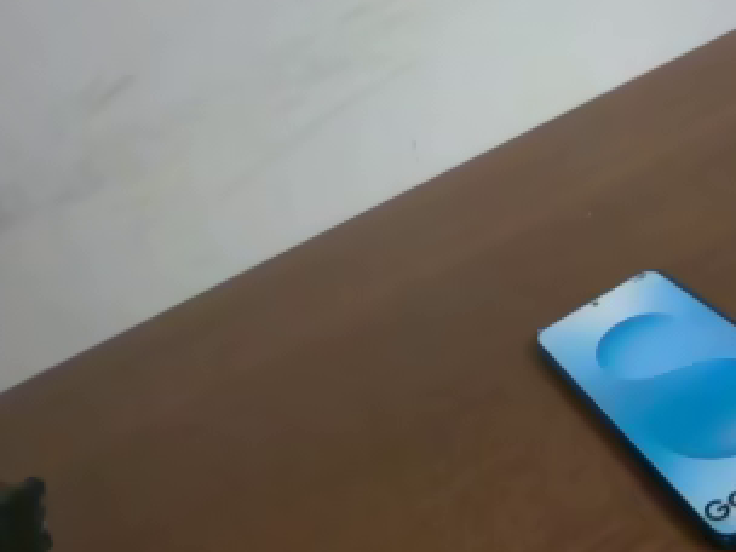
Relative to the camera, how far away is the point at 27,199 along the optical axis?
59.8cm

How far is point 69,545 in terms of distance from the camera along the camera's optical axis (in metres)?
0.44

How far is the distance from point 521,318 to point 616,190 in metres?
0.13

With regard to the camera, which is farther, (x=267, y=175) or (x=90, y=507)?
(x=267, y=175)

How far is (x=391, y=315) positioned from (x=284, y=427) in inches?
3.90

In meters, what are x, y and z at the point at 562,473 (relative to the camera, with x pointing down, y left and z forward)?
(0.083, -0.083, 0.329)

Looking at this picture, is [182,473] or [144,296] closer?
[182,473]

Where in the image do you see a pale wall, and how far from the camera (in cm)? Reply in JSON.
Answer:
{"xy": [129, 90], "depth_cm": 57.8}

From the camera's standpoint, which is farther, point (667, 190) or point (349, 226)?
point (349, 226)

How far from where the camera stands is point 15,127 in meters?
0.57

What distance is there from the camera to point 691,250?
41.7 centimetres

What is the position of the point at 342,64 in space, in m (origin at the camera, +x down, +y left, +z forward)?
(-0.161, 0.018, 0.596)

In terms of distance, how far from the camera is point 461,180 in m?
0.62

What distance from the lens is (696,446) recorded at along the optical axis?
300mm

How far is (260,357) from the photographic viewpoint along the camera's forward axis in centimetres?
52.1

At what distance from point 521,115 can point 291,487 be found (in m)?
0.38

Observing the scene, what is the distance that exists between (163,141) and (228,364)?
0.596 ft

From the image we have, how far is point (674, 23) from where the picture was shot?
63.0 centimetres
